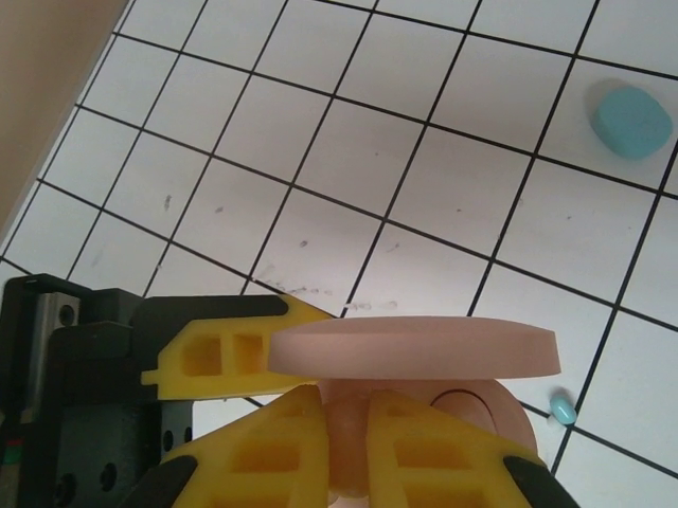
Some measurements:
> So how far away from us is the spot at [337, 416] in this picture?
About 8.8 centimeters
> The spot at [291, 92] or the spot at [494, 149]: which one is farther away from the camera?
The spot at [291, 92]
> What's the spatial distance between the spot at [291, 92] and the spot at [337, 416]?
About 40.4 centimeters
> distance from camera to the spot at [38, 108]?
About 50.9 centimeters
